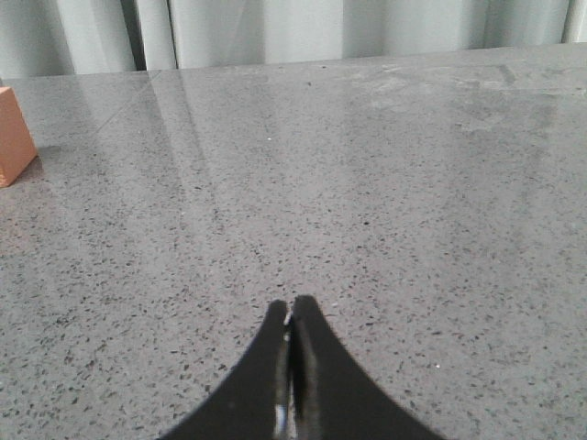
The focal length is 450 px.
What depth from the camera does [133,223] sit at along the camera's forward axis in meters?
0.293

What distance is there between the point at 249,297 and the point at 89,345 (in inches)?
2.94

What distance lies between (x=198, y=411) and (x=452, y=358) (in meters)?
0.145

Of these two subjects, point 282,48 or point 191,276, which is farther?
point 282,48

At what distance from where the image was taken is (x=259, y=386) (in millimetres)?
74

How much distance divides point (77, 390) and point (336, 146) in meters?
0.264

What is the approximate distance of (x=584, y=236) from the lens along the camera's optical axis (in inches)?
9.83

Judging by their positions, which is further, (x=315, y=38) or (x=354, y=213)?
(x=315, y=38)

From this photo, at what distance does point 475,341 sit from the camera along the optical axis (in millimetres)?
192

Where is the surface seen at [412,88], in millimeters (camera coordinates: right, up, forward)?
(134, 133, 498)

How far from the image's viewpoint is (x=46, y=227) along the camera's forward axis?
0.969 feet

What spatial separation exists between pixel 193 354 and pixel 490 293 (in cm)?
14.0

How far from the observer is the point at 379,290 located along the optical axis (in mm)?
224

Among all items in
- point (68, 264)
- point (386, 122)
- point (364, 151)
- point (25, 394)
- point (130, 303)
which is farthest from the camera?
point (386, 122)

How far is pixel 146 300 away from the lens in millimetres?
228

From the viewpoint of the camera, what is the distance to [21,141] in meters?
0.373

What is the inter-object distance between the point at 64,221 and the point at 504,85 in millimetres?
443

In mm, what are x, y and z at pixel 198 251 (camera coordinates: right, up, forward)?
(-53, -24, 261)

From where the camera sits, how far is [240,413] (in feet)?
0.219

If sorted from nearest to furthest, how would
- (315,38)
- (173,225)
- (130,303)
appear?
(130,303), (173,225), (315,38)

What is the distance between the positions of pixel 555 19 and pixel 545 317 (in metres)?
0.571

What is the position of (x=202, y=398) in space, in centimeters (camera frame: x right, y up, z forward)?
(-3.4, -7.4, 17.7)

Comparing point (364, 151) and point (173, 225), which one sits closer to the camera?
point (173, 225)
